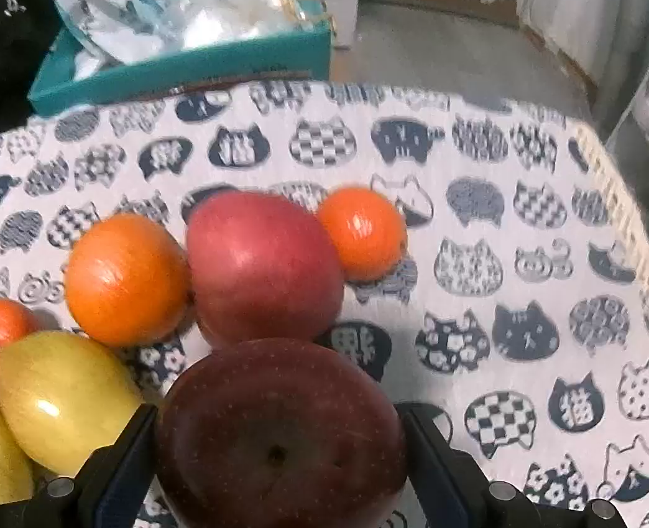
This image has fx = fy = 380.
Estimate the real-world distance between the spot at pixel column 232, row 501 and the spot at pixel column 285, row 357. (Unit: centimeters) Tell me briefly. Answer: 3.9 centimeters or so.
Tell me how far into the scene the spot at pixel column 289, row 517 sits, measured from the camera. (Unit: centimeters) Answer in a sentence. Answer: The depth is 7.6 centimeters.
does the spot at pixel column 285, row 357 exceed 4.5 centimeters in distance from the camera
True or false? Answer: true
Could you check which is nearer to the camera, the spot at pixel column 232, row 501 or the spot at pixel column 129, row 375? Reply in plain English. Answer: The spot at pixel column 232, row 501, by the look of it.
Tell me the distance from the viewpoint to the spot at pixel column 169, row 105. (Unit: centimeters) Tell me briefly. Answer: Depth: 24.5 centimeters.
Is the spot at pixel column 132, row 392 in excess of 30 centimeters from the lens? True or false? Answer: false
